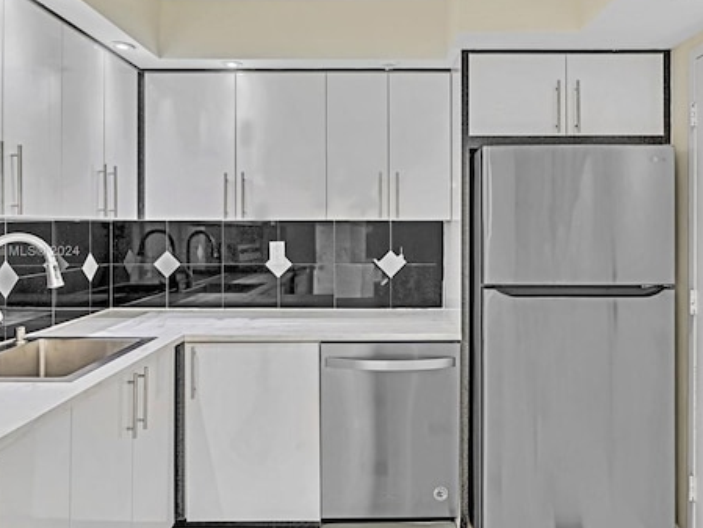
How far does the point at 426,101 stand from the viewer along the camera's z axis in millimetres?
4037

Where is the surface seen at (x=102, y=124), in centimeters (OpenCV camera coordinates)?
(-107, -60, 360)

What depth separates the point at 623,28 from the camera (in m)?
3.16

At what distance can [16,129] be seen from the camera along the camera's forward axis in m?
2.74

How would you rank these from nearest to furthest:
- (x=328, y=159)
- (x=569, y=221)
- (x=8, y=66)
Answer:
(x=8, y=66), (x=569, y=221), (x=328, y=159)

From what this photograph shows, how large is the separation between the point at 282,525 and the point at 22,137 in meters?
2.03

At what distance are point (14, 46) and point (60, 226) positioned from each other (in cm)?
125

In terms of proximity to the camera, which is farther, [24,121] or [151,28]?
[151,28]

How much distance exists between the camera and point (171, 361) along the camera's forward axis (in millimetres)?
3596

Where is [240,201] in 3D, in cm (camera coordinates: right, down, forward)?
(-54, -31, 408)

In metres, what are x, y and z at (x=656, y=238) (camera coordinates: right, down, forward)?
(1.20, -0.10, 3.22)

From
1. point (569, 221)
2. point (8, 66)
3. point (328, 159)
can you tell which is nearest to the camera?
point (8, 66)

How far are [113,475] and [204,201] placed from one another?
1.66 m

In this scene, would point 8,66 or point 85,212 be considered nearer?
point 8,66

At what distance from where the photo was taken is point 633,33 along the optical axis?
3.23 metres

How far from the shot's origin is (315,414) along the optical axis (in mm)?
3715

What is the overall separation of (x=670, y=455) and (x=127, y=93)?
2.88m

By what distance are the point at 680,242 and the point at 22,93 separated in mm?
2552

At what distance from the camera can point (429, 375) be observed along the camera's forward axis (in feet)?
12.1

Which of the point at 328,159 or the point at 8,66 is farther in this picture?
the point at 328,159

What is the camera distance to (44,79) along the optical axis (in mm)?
2961

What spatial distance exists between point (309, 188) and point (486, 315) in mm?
1212

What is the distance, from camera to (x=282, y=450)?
3726mm
